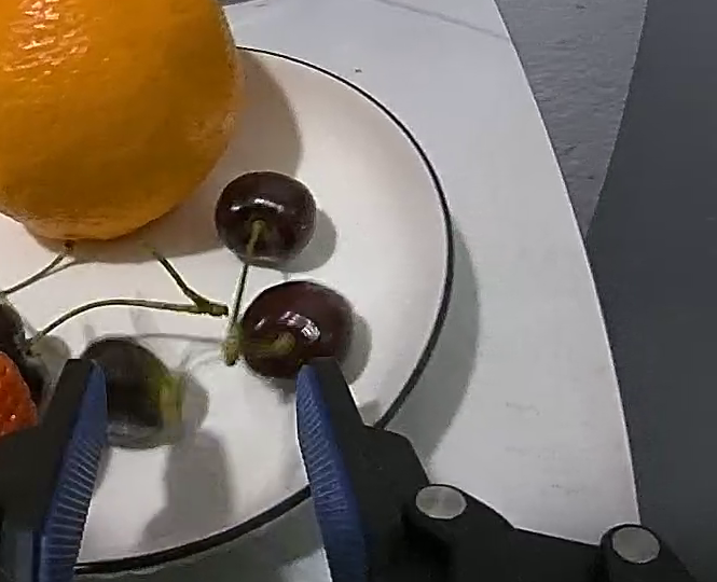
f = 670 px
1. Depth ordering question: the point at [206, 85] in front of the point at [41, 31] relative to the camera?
no
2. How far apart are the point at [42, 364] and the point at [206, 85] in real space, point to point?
approximately 8.3 cm
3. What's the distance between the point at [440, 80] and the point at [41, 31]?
approximately 17.3 cm
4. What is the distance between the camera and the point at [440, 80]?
approximately 26.6 cm
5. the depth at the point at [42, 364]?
approximately 15.3 cm
